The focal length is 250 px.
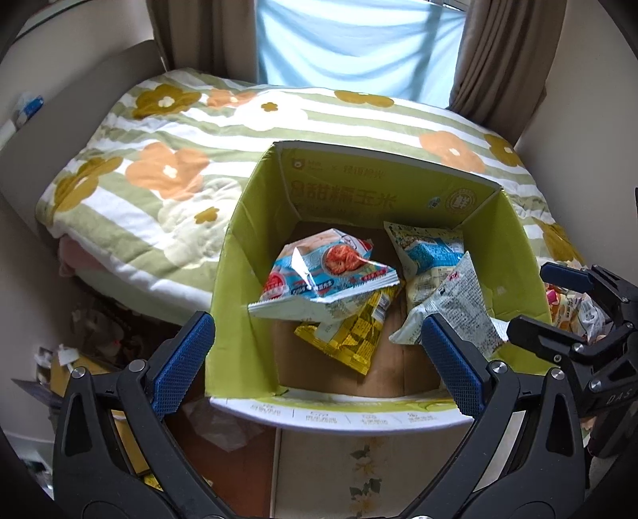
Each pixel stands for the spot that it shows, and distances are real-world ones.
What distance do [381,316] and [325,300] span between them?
0.106 m

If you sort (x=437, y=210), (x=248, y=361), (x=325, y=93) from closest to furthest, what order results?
(x=248, y=361)
(x=437, y=210)
(x=325, y=93)

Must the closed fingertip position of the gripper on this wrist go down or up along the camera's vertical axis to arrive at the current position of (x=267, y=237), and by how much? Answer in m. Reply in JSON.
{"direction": "up", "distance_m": 0.043}

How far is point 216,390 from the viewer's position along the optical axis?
0.126 m

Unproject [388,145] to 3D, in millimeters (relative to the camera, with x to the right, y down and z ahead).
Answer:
(247, -350, 793)

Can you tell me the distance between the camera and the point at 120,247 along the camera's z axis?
441 mm

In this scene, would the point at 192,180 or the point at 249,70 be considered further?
the point at 249,70

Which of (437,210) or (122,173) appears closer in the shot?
(437,210)

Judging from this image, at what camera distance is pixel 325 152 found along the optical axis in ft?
0.855

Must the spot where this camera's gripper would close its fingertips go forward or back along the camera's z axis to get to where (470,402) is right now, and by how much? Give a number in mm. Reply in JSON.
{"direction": "back", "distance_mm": 72}

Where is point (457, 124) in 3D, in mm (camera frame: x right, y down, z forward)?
(685, -594, 964)

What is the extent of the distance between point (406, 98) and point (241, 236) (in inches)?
54.13

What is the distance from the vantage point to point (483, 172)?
799 millimetres

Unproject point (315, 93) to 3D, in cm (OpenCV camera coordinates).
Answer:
(-1.4, -68.2, 95.8)

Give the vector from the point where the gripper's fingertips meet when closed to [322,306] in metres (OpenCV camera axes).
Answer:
(0.003, 0.013, 0.060)

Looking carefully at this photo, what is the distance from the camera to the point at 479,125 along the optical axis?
1.040 metres

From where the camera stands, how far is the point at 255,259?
24.5cm

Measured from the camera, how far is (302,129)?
2.606ft

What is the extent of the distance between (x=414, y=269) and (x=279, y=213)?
18.5cm

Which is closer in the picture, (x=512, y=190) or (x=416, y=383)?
(x=416, y=383)

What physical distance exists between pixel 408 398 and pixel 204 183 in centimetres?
68.7

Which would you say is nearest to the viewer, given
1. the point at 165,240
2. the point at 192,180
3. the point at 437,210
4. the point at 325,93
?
the point at 437,210

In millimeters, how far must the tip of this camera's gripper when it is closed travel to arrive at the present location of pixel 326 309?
66

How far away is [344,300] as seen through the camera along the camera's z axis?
18.8 cm

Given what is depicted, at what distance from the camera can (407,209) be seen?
31.9 centimetres

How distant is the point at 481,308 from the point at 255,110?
0.944m

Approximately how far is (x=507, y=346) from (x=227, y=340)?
0.288 m
